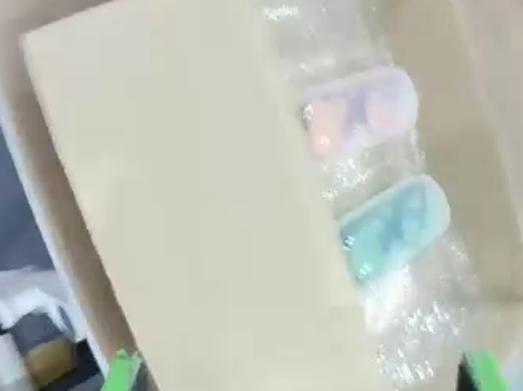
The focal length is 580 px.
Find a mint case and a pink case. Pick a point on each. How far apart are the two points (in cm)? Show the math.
Mint case: at (395, 225), depth ≈ 49.4 cm
Pink case: at (356, 116), depth ≈ 52.7 cm
Gap in the image plane ≈ 10.4 cm
Depth gap = 52.7 - 49.4 = 3.3 cm
Straight-line distance = √(gap in the image plane² + depth gap²) = √(10.4² + 3.3²) = 10.9 cm
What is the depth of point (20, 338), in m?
0.997
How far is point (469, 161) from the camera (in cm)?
54.6
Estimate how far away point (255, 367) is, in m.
0.319
